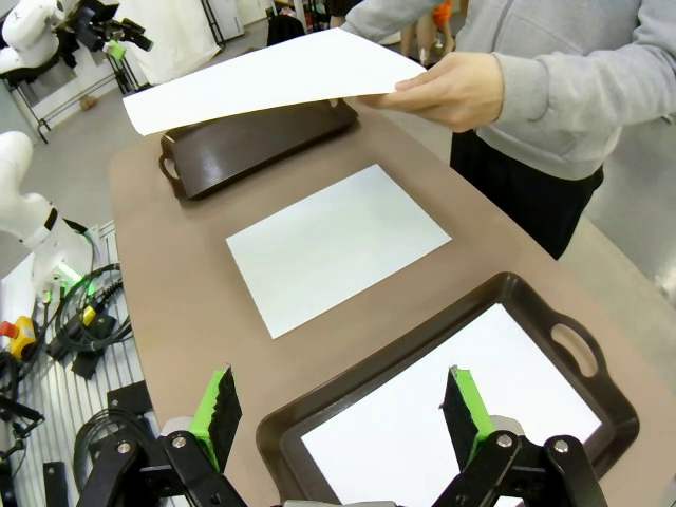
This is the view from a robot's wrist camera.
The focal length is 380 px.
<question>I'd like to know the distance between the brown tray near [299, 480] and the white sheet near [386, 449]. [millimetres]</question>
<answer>105mm.</answer>
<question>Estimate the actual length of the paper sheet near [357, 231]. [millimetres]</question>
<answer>293mm.</answer>
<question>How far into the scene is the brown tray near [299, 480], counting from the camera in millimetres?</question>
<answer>384mm.</answer>
